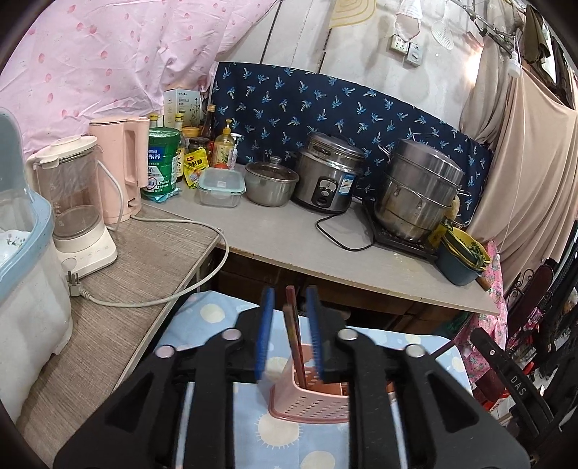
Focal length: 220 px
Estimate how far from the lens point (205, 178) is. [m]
0.647 m.
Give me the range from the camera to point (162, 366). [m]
0.057 m.
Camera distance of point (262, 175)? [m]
0.677 m.
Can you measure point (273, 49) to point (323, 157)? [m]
0.677 m.
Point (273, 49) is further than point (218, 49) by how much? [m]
0.136 m.
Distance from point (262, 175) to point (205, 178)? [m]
0.182 m.
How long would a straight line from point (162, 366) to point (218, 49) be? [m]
1.062 m.
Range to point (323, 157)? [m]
0.699 m.
